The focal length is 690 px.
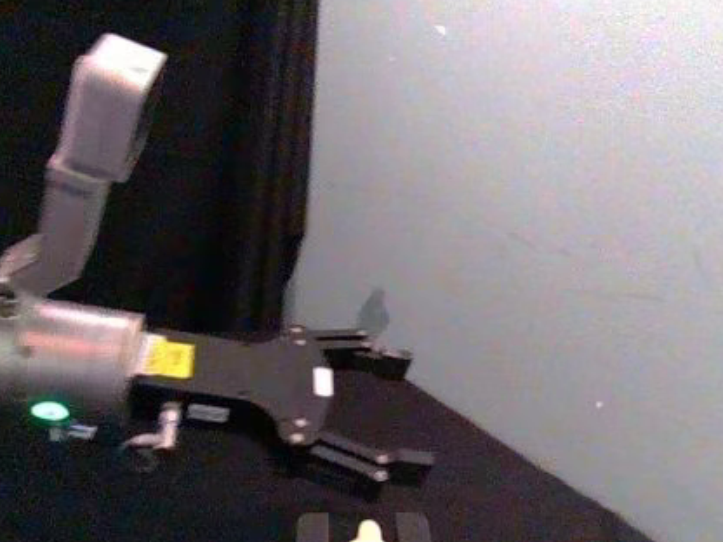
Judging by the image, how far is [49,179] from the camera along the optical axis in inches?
9.91

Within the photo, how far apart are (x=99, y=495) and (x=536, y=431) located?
36.2 centimetres

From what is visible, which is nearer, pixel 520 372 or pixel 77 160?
pixel 77 160

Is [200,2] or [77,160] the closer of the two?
[77,160]

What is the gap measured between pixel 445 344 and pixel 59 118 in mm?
554

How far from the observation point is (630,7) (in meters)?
0.530

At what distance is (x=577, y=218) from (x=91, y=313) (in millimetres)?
395

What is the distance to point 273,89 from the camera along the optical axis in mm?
922

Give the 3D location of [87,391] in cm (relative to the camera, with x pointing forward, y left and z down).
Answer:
(30.3, 12.5, 5.5)

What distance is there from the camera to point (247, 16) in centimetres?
92.8

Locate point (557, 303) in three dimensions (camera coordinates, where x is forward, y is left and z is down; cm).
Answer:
(58.1, -16.3, 2.8)

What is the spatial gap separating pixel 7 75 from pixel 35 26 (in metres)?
0.067

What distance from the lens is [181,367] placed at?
1.056 ft

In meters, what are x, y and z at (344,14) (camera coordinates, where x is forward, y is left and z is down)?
(0.878, 0.022, -0.320)

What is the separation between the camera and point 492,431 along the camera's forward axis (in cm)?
64.1

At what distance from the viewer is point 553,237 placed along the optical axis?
587 mm

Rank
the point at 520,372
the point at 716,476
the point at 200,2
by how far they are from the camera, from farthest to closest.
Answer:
the point at 200,2 → the point at 520,372 → the point at 716,476

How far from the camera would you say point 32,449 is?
49.0 cm

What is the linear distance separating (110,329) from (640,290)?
38.1cm

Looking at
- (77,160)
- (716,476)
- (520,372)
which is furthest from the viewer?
(520,372)

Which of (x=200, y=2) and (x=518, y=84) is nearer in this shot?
(x=518, y=84)

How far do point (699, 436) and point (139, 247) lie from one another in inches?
28.06

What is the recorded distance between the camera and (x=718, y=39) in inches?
18.54
